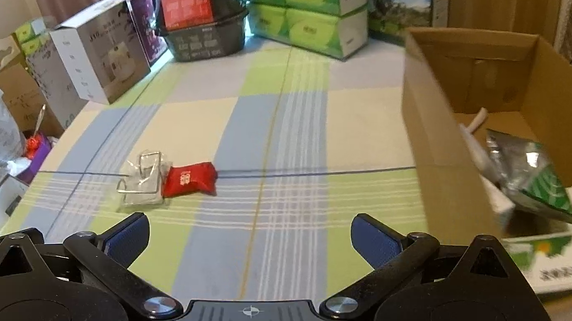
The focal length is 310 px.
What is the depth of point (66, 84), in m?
1.195
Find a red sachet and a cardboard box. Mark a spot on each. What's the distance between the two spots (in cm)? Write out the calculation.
Red sachet: pixel (199, 177), depth ≈ 37.3 cm
Cardboard box: pixel (98, 44), depth ≈ 53.5 cm
Offset across the image ≈ 32.9 cm
Depth offset = 53.5 - 37.3 = 16.2 cm
Straight-line distance = √(offset across the image² + depth offset²) = √(32.9² + 16.2²) = 36.7 cm
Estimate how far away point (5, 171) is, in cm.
90.1
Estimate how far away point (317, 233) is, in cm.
29.9
